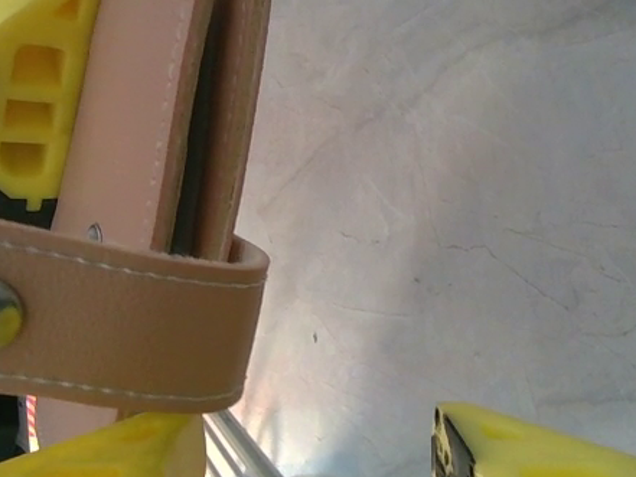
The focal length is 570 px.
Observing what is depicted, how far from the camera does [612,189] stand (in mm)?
257

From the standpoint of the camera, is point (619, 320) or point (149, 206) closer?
point (149, 206)

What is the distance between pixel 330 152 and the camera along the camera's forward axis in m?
0.452

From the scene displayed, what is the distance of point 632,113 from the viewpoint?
0.823ft

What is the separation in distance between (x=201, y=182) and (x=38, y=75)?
56mm

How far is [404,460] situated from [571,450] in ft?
1.004

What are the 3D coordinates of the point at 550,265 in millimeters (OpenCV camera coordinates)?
(114, 13, 281)

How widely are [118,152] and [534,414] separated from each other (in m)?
0.253

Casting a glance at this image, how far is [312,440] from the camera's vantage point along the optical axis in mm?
445

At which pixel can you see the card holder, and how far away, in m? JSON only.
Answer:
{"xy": [163, 87], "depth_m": 0.086}

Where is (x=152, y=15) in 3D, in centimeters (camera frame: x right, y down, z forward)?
(-2.7, -3.7, 9.1)

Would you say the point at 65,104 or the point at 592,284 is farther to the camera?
the point at 592,284

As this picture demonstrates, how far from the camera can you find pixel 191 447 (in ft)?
0.279

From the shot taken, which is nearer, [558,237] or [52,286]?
[52,286]

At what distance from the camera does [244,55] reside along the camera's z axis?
85mm

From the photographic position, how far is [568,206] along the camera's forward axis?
0.275 m

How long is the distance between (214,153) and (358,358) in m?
0.333

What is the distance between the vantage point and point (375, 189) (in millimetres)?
400
